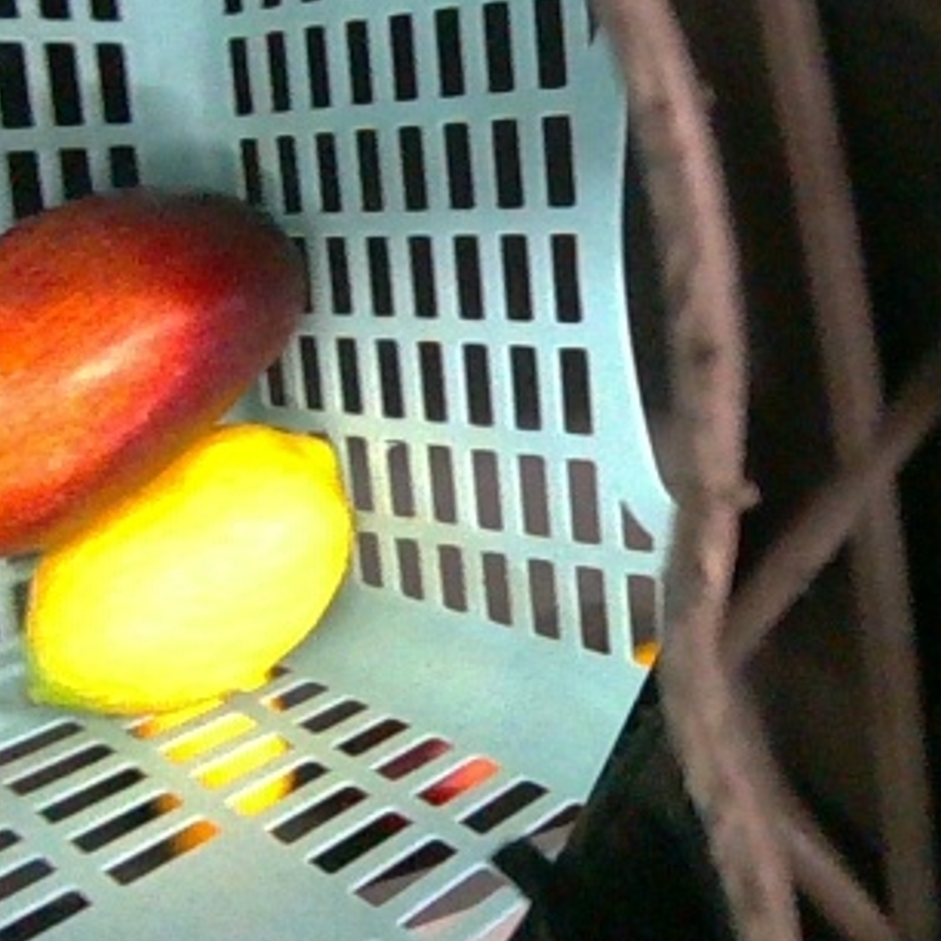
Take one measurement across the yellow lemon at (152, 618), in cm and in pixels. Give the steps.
True span ~ 8.9 cm
Edges: (44, 699), (341, 480)
Span in the image = sqrt((341 - 44)**2 + (699 - 480)**2) = 369 px
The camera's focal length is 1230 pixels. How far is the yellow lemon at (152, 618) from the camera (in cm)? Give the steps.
Depth = focal length * true span / span in the image = 1230 * 8.9 / 369 = 29.7 cm
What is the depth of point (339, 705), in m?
0.306
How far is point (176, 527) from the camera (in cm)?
29.2
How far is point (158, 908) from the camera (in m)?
0.236
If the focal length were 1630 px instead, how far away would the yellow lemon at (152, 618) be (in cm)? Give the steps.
Depth = focal length * true span / span in the image = 1630 * 8.9 / 369 = 39.3 cm
